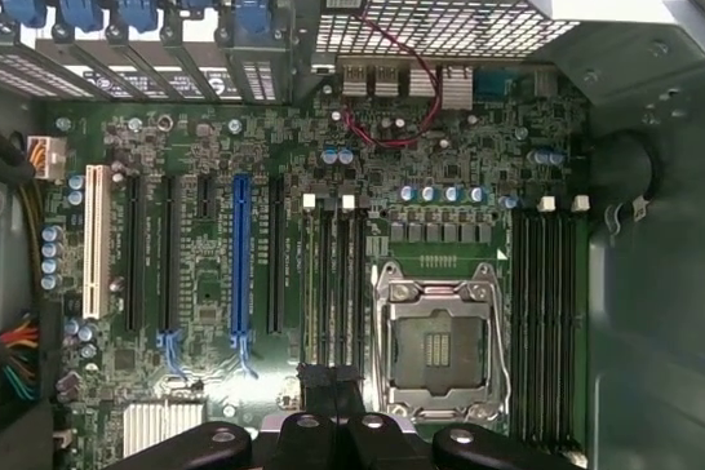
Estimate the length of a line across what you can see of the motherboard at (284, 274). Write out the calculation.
Physical span ≈ 32.4 cm
Edges: (46, 290), (584, 254)
Span in pixels = sqrt((584 - 46)^2 + (290 - 254)^2) = 539 px
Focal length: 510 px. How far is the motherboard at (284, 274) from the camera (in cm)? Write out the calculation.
Depth = focal length * physical span / span in pixels = 510 * 32.4 / 539 = 30.7 cm
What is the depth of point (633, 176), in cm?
27.1
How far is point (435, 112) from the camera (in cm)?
30.8
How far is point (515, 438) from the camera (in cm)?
30.3
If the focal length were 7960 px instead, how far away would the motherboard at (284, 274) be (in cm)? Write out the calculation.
Depth = focal length * physical span / span in pixels = 7960 * 32.4 / 539 = 478.5 cm
